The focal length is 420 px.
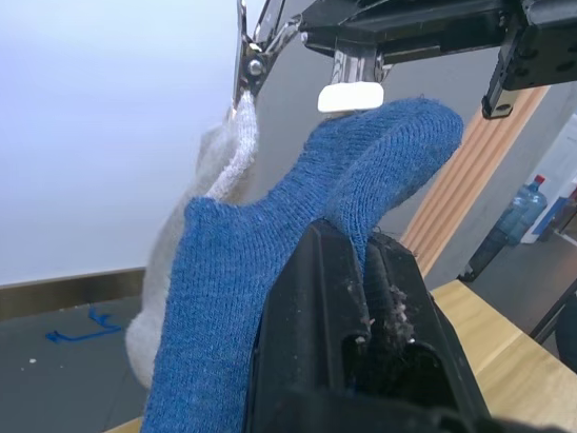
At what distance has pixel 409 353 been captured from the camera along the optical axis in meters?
0.062

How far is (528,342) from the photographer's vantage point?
45.5cm

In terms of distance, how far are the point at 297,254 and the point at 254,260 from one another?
0.025 m

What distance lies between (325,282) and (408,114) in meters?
0.069

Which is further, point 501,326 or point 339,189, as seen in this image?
point 501,326

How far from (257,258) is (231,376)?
0.030m

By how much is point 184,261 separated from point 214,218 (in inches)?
0.55

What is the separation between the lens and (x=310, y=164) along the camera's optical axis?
124 millimetres

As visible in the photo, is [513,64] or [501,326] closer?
[513,64]

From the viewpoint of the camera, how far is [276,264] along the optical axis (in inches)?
4.05

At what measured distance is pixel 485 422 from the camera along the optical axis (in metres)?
0.049

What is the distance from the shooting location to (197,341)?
3.53 inches

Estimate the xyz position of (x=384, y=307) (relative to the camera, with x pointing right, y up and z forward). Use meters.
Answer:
(0.016, -0.015, 0.068)

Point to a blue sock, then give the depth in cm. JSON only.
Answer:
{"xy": [286, 236], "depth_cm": 10.9}

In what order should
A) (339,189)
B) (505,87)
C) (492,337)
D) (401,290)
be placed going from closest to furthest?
(401,290) → (339,189) → (505,87) → (492,337)

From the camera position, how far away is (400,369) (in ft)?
0.206

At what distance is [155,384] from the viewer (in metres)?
0.089

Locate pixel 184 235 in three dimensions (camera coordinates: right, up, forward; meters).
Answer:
(-0.027, -0.005, 0.108)
